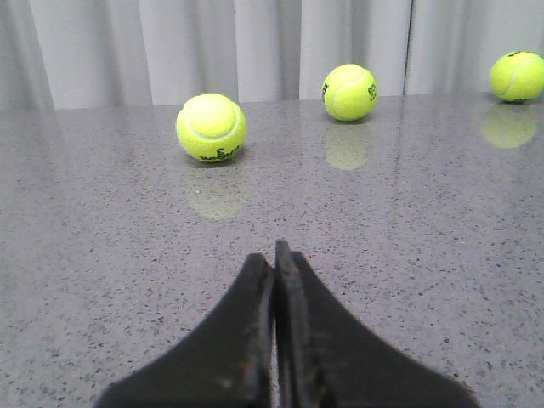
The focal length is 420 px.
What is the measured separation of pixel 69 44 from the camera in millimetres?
645

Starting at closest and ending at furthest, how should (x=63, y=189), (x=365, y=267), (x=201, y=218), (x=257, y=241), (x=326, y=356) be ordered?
(x=326, y=356)
(x=365, y=267)
(x=257, y=241)
(x=201, y=218)
(x=63, y=189)

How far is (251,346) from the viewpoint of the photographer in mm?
71

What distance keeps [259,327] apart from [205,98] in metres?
0.367

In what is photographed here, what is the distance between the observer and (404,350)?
19.7 cm

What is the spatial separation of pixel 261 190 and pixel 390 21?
1.274 ft

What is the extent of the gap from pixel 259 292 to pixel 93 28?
2.175 feet

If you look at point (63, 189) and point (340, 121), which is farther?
point (340, 121)

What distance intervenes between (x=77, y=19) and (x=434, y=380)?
70.8cm

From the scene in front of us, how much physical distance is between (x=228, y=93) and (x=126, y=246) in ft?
1.384

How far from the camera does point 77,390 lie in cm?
18.9

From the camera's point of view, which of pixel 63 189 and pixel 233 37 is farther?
pixel 233 37

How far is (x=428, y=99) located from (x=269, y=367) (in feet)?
1.971

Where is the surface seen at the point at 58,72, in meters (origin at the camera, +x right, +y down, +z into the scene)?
(-0.338, -0.177, 0.662)

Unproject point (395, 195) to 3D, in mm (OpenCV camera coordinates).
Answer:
(101, 9, 342)

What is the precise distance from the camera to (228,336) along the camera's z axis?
75 mm

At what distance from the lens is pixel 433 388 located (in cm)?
6.1

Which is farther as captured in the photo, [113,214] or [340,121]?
[340,121]

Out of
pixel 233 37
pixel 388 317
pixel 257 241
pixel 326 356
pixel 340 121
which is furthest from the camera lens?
pixel 233 37

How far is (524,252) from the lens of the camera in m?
0.260

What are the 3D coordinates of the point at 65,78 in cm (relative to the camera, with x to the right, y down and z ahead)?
(-32.8, -16.9, 66.7)

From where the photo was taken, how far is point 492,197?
0.328 m

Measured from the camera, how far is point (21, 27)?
0.644m
